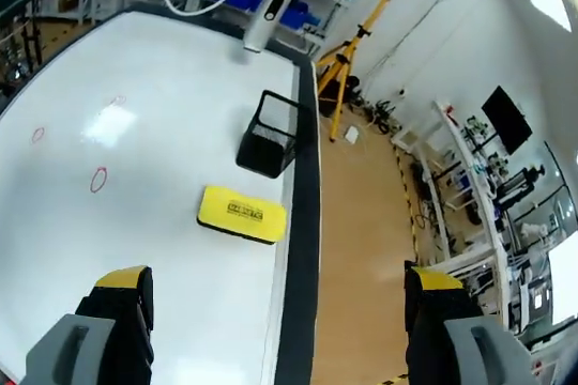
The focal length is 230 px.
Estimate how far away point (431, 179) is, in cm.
203.8
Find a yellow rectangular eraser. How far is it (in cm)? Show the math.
Position in the image: (229, 212)
Endpoints: (202, 203), (285, 227)
Apparent size = √((285 − 202)² + (227 − 203)²) = 86 px
Physical size ≈ 10.8 cm
Distance from the camera = focal length × physical size / apparent size = 230 × 10.8 / 86 = 28.9 cm
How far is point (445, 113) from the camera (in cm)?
173.4
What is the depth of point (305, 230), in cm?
33.1
